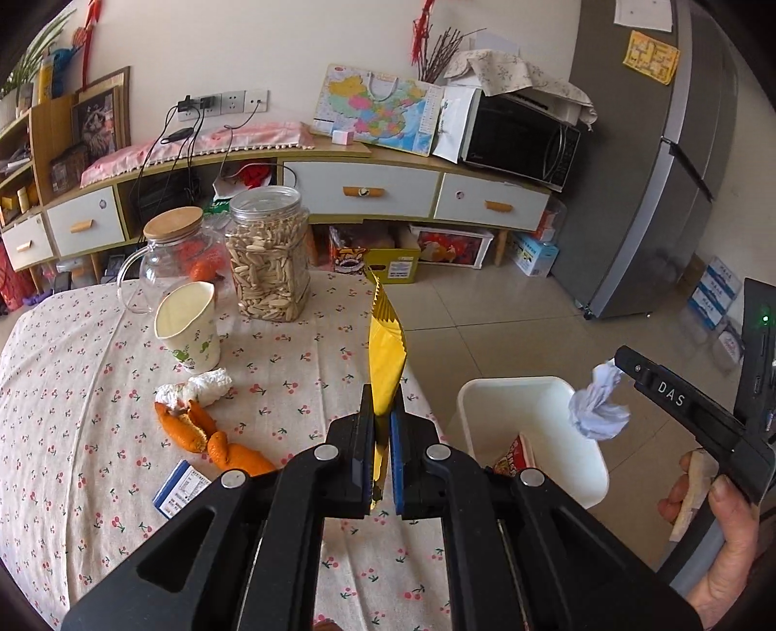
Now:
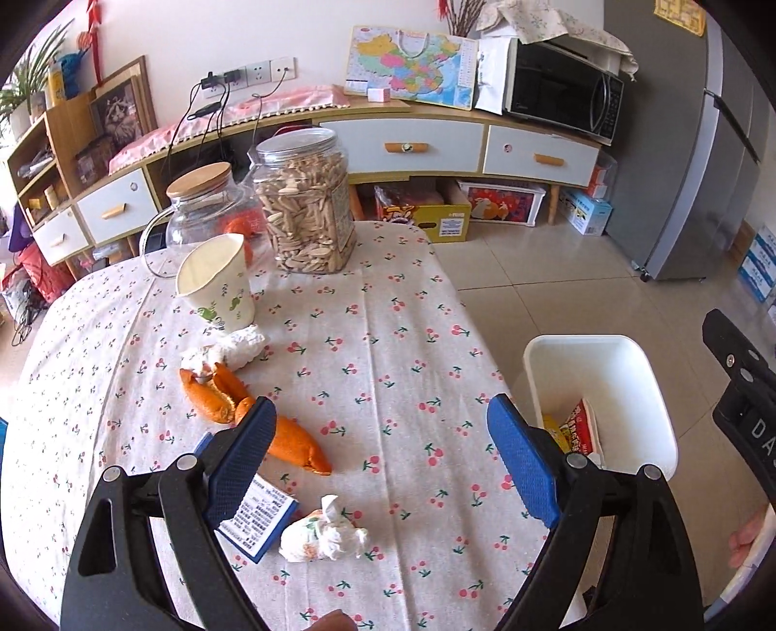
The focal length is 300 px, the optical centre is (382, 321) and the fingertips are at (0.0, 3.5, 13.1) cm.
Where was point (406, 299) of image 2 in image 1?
[353, 349]
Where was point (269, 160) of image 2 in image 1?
[240, 219]
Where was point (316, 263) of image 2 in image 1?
[275, 312]
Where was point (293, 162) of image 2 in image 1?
[262, 224]
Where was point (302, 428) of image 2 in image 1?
[265, 458]
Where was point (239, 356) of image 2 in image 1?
[210, 395]
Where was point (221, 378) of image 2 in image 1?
[194, 413]
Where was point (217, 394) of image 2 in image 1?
[191, 427]
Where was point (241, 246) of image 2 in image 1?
[212, 297]
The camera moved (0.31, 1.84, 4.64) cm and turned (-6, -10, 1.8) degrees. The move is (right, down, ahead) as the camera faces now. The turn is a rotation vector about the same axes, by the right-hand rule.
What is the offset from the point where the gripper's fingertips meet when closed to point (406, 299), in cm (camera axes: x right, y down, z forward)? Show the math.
Match in image 1: (353, 349)
Lens distortion: too large to triangulate
Depth ≈ 31.1 cm
Right of the camera = (x - centre x) * depth / focal length = (406 - 382) * 31.1 / 300 = 2.5 cm
Down from the camera = (y - centre y) * depth / focal length = (299 - 321) * 31.1 / 300 = -2.3 cm
From the fingertips = (right, down, depth) - fingertips = (2.5, -2.3, 31.1) - (0.0, 3.5, 13.1) = (2.5, -5.8, 18.0) cm
Between the fingers? no
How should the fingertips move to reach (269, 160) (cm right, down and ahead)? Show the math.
Match in image 1: (240, 219)
Lens distortion: too large to triangulate
Depth ≈ 24.4 cm
Right of the camera ≈ -10.9 cm
Down from the camera ≈ -15.4 cm
From the fingertips = (right, down, depth) - fingertips = (-10.9, -15.4, 24.4) - (0.0, 3.5, 13.1) = (-10.9, -18.9, 11.3) cm
Between the fingers? no
